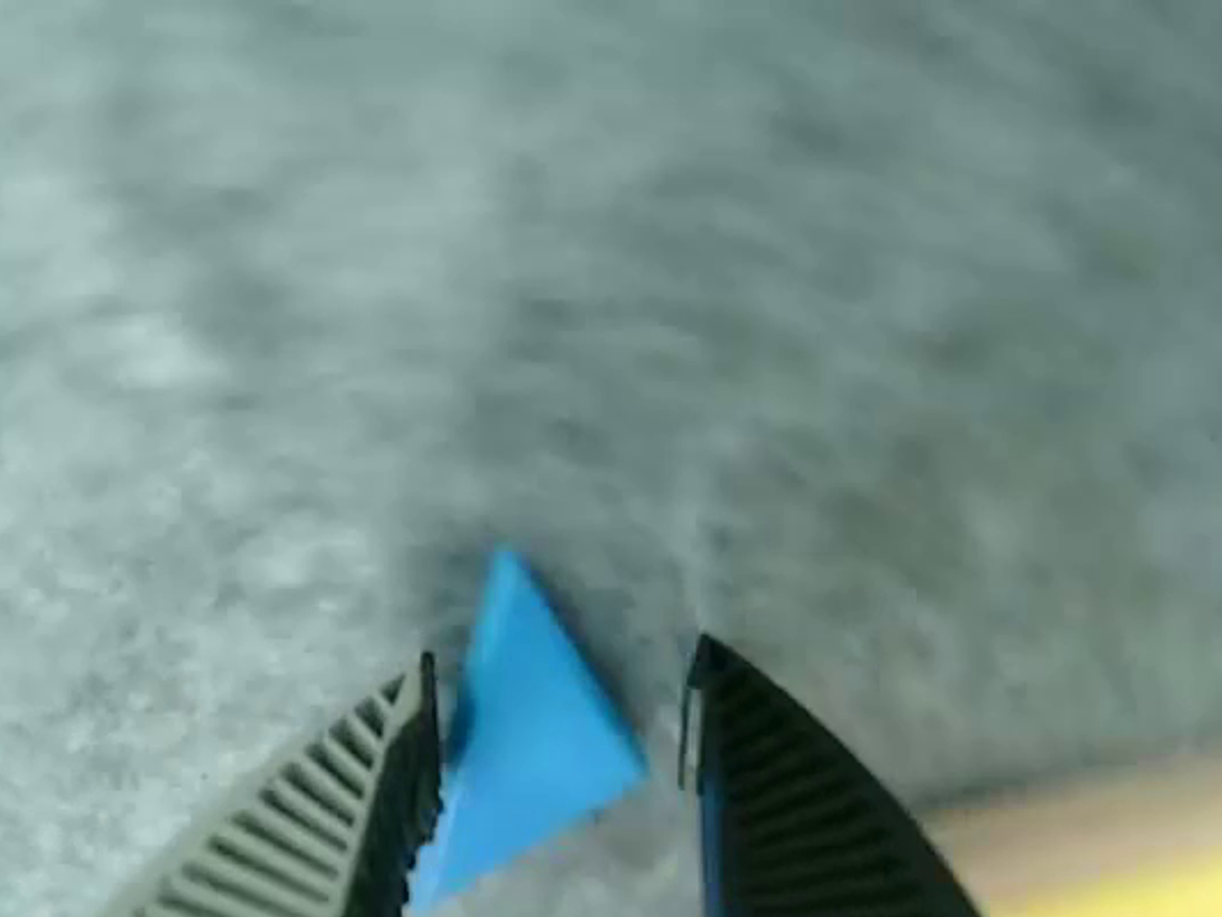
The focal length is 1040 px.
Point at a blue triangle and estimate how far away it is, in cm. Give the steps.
Pixel: (540, 752)
Edges: (451, 724), (643, 770)
Apparent span = sqrt((643 - 451)^2 + (770 - 724)^2) = 197 px
Physical span: about 2.5 cm
Distance = focal length * physical span / apparent span = 1040 * 2.5 / 197 = 13.2 cm
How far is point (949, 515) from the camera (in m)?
0.123
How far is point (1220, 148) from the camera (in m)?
0.103
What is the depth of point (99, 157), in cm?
9.8
